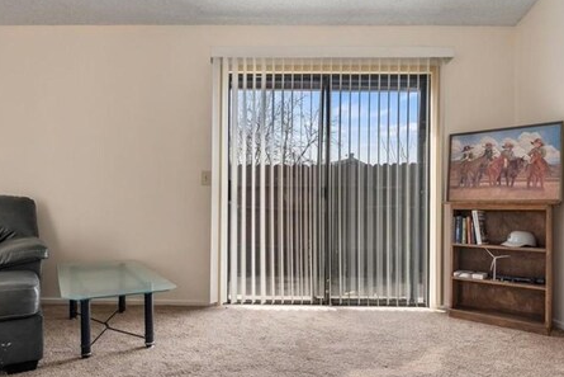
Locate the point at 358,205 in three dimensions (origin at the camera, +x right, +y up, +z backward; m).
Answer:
(0.61, -0.15, -3.24)

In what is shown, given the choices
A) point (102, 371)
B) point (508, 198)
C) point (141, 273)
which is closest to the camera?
point (102, 371)

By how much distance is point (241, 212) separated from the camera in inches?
124

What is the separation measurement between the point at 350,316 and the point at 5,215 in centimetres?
263

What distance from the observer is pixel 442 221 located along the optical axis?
10.9ft

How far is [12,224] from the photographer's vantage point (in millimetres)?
2478

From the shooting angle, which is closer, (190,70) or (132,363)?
(132,363)

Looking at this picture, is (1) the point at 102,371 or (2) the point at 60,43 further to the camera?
(2) the point at 60,43

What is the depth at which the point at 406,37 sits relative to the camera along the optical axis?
3410 mm

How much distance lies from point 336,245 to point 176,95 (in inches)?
72.5

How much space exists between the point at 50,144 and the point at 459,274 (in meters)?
3.45

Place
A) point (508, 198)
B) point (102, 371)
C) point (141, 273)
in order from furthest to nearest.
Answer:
1. point (508, 198)
2. point (141, 273)
3. point (102, 371)

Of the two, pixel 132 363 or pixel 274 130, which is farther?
pixel 274 130

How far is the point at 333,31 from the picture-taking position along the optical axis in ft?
11.0

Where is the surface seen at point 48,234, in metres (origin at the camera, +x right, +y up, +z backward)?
(-1.97, -0.38, -2.98)

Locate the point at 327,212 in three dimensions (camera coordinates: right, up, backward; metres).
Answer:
(0.36, -0.21, -3.22)

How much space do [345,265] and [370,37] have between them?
1.92 metres

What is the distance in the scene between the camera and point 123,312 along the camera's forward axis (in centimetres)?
273

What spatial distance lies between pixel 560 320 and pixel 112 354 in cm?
306

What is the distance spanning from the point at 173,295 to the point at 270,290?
0.83 metres

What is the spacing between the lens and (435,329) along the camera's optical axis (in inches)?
106

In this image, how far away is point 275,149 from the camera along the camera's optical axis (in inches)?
126

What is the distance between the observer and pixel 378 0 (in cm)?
309
